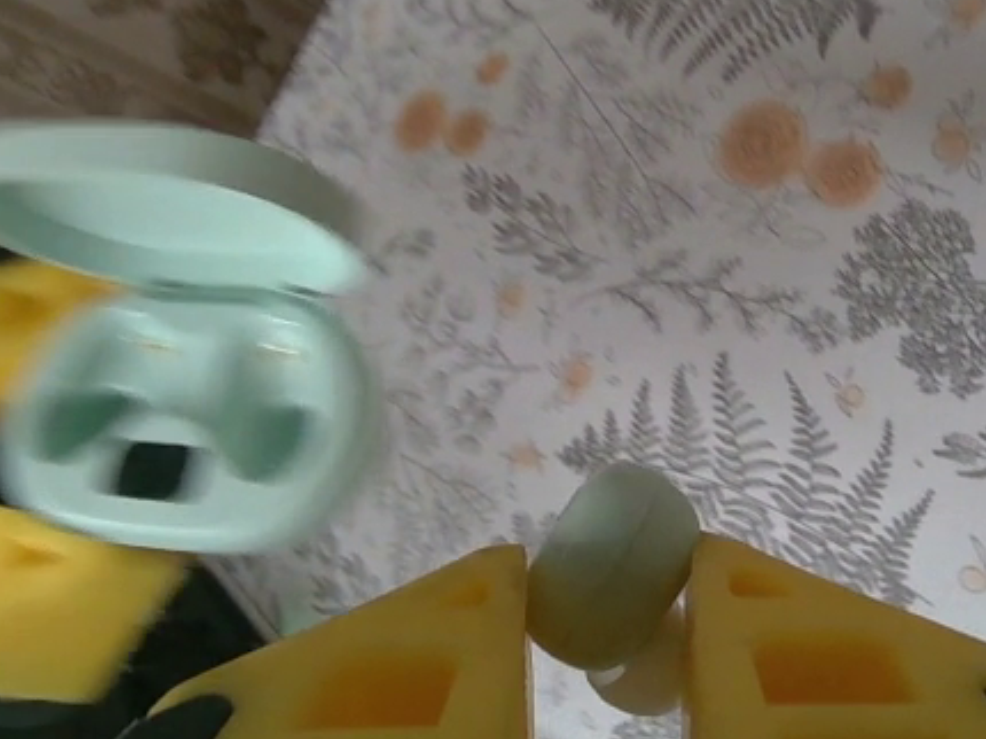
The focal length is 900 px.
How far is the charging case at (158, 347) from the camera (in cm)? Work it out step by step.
Actual size ≈ 6.0 cm
Endpoints: (140, 124), (175, 550)
Apparent size = √((175 − 140)² + (550 − 124)²) = 427 px
Depth = focal length × actual size ÷ apparent size = 900 × 6.0 ÷ 427 = 12.6 cm
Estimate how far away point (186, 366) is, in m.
0.14
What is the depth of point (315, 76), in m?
0.59
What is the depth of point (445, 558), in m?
0.41
